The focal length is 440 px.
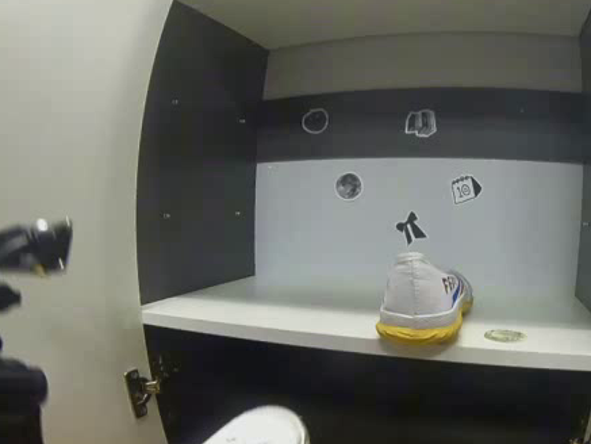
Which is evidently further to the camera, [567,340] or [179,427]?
[179,427]

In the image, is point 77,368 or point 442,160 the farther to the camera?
point 442,160

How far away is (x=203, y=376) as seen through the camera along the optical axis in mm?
551

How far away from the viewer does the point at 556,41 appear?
0.463m

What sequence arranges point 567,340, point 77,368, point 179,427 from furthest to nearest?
point 179,427
point 77,368
point 567,340

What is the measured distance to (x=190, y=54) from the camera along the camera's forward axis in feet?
1.673

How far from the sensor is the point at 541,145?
471 mm

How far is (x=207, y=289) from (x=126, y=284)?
131 mm

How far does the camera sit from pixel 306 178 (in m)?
0.615

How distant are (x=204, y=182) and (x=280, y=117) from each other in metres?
0.168

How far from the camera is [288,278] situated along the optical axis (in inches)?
24.58

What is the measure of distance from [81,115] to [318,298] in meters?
0.349

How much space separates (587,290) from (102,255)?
1.693 ft

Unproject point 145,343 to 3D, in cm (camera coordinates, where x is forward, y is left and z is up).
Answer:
(46.2, 18.0, -14.4)

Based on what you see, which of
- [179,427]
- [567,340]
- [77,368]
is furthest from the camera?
[179,427]

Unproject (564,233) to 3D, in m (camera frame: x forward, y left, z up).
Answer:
(0.457, -0.325, -0.005)

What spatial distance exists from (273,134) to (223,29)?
20.1 cm

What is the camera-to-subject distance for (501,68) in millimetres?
497

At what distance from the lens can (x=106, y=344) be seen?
0.413 metres

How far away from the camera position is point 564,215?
0.457 meters

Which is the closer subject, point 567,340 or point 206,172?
point 567,340

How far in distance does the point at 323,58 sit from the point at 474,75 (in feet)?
0.726

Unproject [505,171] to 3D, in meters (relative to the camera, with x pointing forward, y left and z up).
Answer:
(0.492, -0.254, 0.081)
